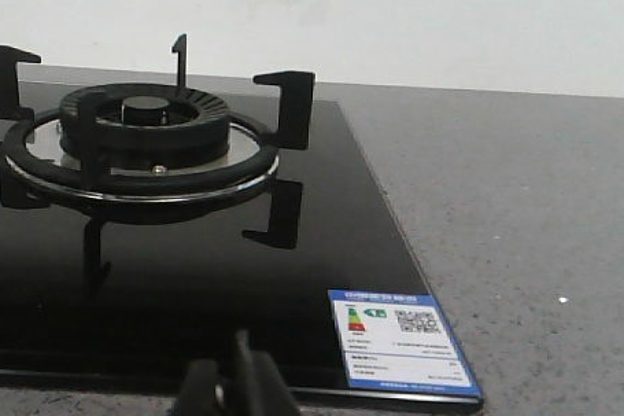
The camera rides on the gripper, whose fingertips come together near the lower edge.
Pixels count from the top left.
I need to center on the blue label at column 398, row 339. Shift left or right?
Right.

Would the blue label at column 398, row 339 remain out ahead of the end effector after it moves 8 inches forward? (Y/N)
N.

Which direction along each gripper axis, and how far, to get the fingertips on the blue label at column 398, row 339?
2.6 inches to the right, 2.5 inches down, 5.3 inches forward.

